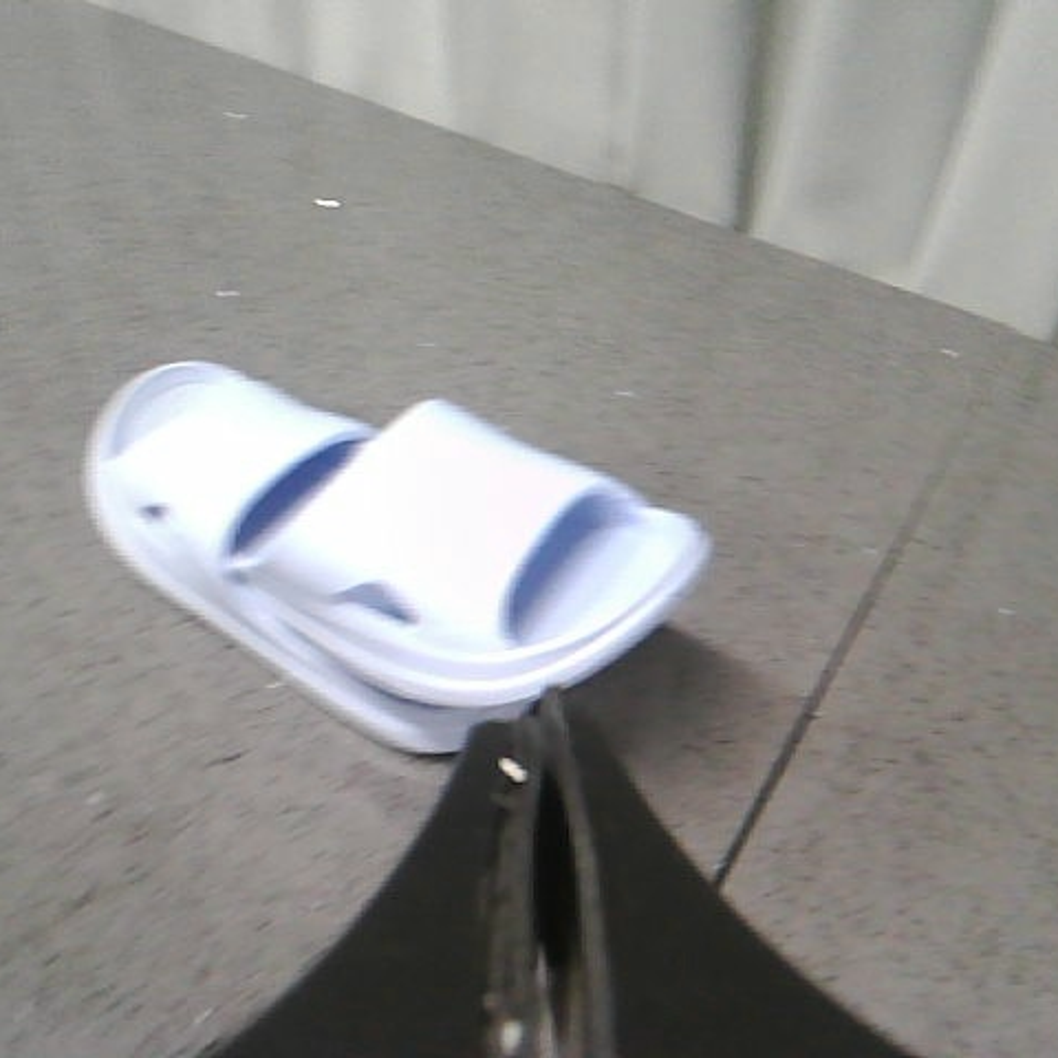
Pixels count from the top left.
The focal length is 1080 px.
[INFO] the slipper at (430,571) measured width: 12 centimetres
